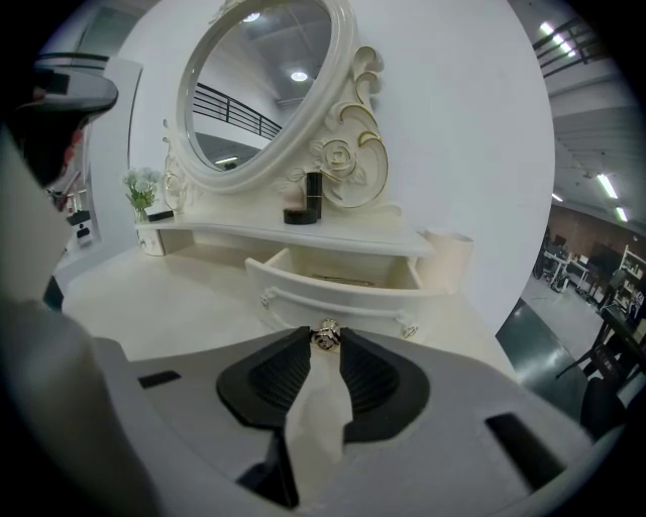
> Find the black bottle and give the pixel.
312,191
